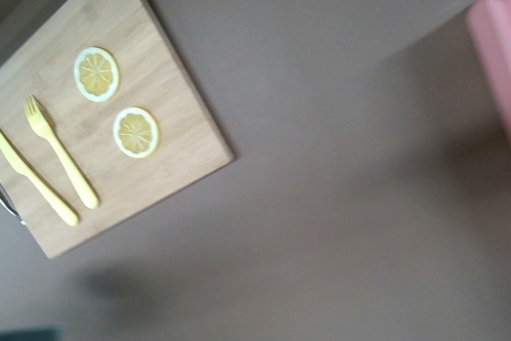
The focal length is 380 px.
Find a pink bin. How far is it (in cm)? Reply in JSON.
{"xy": [501, 20], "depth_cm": 24.2}
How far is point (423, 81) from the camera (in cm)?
35.2
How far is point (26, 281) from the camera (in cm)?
61.9
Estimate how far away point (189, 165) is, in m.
0.444
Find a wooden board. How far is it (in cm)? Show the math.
Position in the image: (108, 16)
Edge pixels: (35, 34), (136, 212)
Size in the image = √((136 - 35)² + (212 - 34)²) = 205 px
Physical size ≈ 24.3 cm
Depth = focal length · physical size / size in the image = 380 · 24.3 / 205 = 45.0 cm
